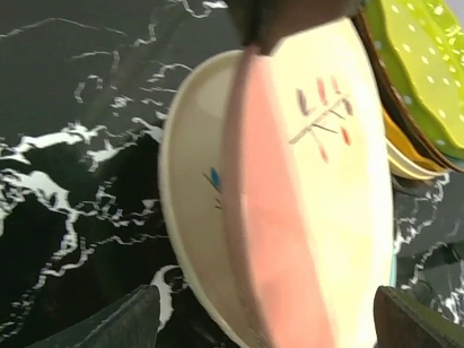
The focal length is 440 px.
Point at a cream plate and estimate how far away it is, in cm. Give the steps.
Pixel: (195, 179)
Endpoints: (194, 69), (222, 328)
Apparent size = √((222 - 194)² + (328 - 69)²) = 261 px
Real size ≈ 14.4 cm
Depth = focal length × real size / apparent size = 440 × 14.4 / 261 = 24.3 cm
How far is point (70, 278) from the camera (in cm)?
21.5
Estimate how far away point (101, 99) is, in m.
0.25
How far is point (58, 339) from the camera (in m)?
0.10
